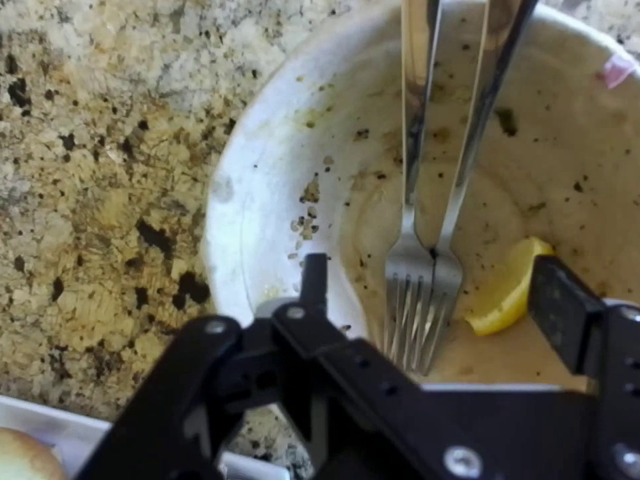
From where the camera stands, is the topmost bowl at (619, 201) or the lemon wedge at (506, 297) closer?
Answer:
Out of the topmost bowl at (619, 201) and the lemon wedge at (506, 297), closest to the camera is the topmost bowl.
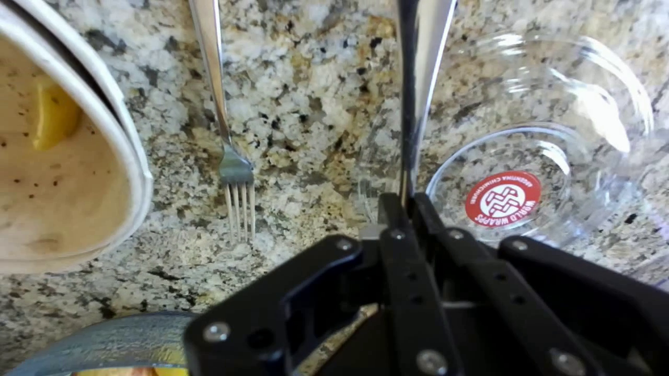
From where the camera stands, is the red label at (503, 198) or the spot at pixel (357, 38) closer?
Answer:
Out of the red label at (503, 198) and the spot at pixel (357, 38), closest to the camera is the spot at pixel (357, 38).
